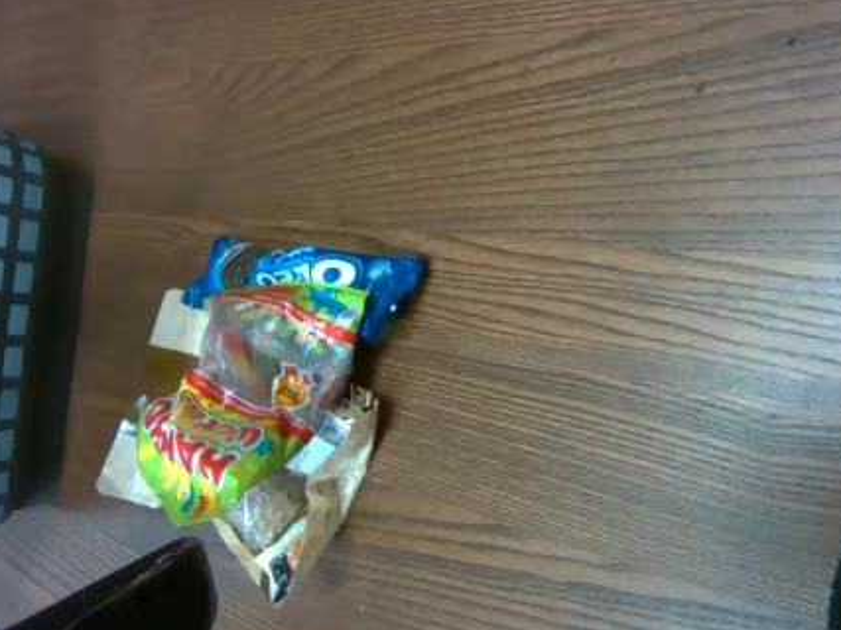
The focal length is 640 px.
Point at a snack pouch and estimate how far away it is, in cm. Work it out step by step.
Position in the image: (223, 432)
Edges: (169, 515), (316, 285)
Size in pixels = √((316 - 169)² + (515 - 285)²) = 273 px
Physical size ≈ 15.5 cm
Distance from the camera = focal length × physical size / size in pixels = 640 × 15.5 / 273 = 36.3 cm
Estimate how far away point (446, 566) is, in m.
0.385
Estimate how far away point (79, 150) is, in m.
0.611
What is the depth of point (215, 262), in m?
0.449
